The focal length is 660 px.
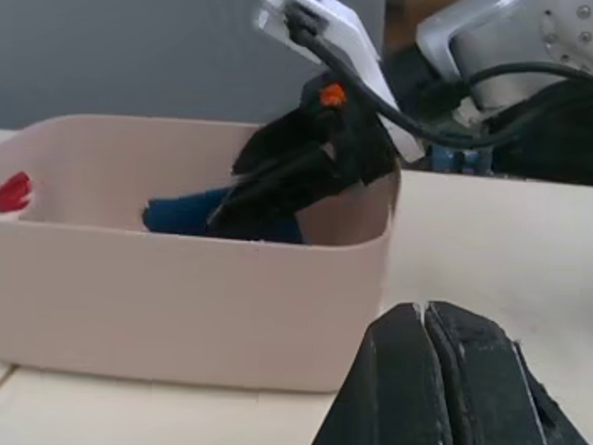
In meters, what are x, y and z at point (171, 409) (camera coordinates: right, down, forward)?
(-0.069, 0.103, 0.367)

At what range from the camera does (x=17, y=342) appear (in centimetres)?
39.1

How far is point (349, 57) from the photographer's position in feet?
1.10

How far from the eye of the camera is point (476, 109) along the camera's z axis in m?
0.35

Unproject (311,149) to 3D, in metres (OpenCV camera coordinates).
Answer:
(0.009, -0.039, 0.364)

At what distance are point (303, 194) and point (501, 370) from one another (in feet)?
1.01

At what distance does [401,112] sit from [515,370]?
0.28m

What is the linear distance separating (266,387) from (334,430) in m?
0.31

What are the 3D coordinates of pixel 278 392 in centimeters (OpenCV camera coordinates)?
(-1.0, 9.6, 37.2)

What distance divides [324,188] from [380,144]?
0.132 feet

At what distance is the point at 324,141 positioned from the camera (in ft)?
1.18

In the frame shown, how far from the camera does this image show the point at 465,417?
0.06 metres

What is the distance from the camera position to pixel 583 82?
1.062ft

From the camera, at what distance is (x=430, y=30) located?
344 millimetres

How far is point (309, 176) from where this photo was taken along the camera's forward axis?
36.5 centimetres

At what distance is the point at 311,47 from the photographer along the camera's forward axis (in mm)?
333
